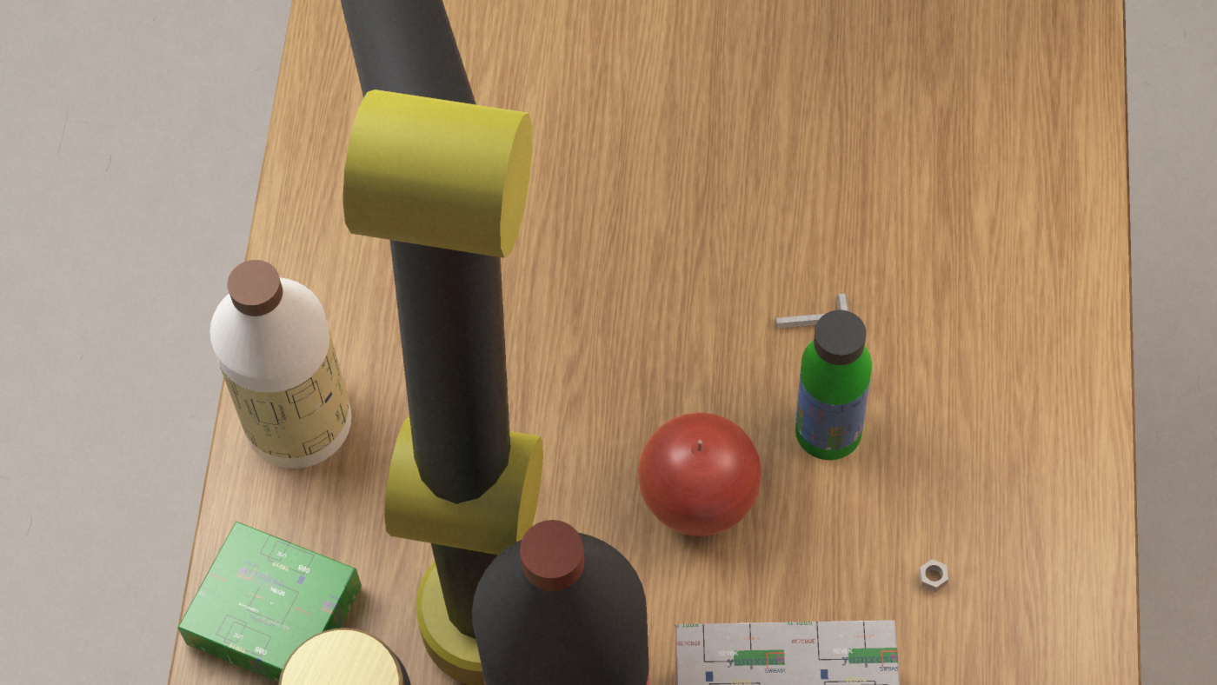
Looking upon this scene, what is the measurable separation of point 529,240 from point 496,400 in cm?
39.8

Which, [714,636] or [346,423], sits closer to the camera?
[714,636]

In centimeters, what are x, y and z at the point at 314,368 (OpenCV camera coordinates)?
(-17.4, 1.5, 139.3)

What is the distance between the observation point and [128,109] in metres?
2.402

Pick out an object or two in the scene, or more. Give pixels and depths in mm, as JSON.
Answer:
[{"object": "bottle", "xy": [561, 613], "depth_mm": 1135}]

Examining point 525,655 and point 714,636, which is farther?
point 714,636

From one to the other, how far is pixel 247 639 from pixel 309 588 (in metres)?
0.048

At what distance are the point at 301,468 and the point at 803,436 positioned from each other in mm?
316

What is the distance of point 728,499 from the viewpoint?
4.609 ft

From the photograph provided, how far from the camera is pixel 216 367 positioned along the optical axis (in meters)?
2.257

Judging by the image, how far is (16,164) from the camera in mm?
2374

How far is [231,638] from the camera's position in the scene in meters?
1.400

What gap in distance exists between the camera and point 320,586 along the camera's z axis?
1.414 m

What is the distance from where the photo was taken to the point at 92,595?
84.57 inches

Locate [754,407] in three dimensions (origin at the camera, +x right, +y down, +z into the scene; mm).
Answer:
(92, 41, 1495)

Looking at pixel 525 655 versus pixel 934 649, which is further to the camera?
pixel 934 649

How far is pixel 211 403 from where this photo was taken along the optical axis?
7.344ft

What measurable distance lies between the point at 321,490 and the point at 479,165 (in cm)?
49.9
